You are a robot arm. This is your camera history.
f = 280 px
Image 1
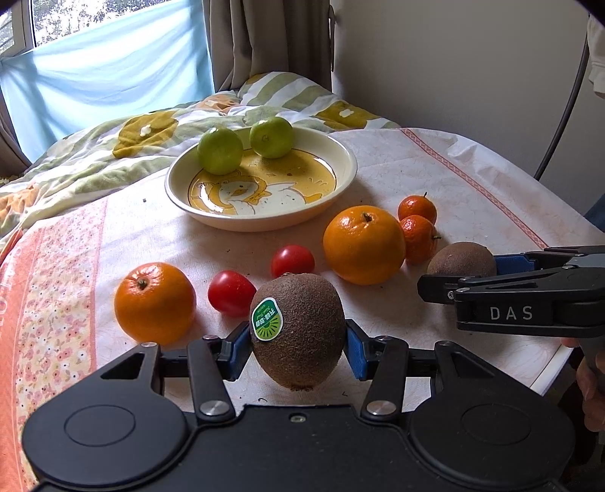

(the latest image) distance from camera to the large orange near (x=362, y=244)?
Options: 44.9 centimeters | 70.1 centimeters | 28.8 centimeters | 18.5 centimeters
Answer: 18.5 centimeters
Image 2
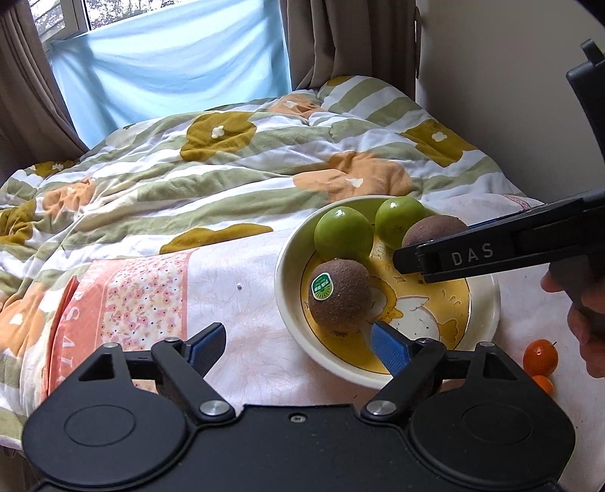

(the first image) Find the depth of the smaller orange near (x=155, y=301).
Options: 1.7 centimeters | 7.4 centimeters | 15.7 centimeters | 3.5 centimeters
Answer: 15.7 centimeters
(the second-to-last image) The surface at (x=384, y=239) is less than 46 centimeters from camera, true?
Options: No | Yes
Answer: Yes
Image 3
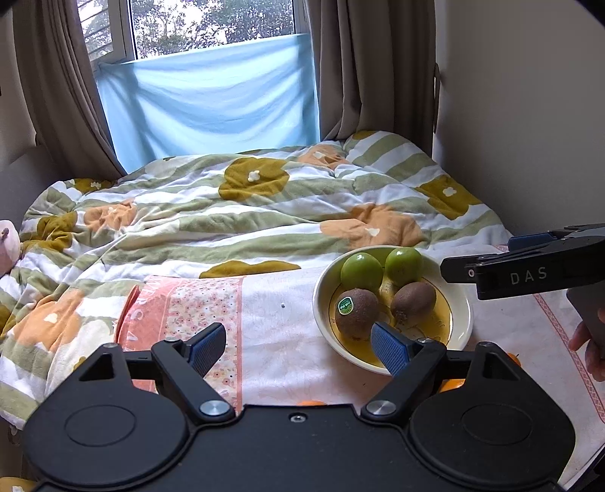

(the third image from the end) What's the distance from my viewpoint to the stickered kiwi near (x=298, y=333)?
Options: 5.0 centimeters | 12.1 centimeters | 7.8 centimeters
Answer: 12.1 centimeters
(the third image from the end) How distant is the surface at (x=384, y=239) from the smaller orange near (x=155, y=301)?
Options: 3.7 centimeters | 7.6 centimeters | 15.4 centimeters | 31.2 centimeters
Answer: 15.4 centimeters
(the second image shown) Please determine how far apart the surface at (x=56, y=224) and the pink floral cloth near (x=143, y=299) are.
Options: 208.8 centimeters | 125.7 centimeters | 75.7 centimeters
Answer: 75.7 centimeters
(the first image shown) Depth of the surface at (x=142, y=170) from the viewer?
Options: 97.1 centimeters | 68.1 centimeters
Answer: 68.1 centimeters
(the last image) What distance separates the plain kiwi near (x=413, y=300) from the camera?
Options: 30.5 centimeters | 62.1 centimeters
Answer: 30.5 centimeters
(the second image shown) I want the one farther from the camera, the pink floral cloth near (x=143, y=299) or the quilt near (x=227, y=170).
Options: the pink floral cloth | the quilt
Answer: the quilt
